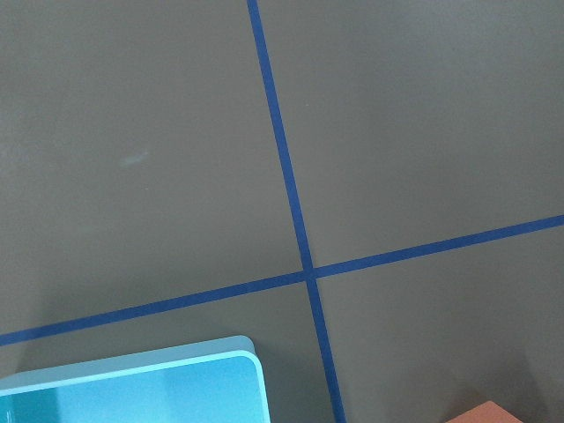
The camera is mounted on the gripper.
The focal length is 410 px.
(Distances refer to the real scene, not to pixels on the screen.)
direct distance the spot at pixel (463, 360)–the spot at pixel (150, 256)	31 centimeters
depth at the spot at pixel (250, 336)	38 centimeters
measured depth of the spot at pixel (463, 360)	39 centimeters
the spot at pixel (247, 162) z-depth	40 centimeters
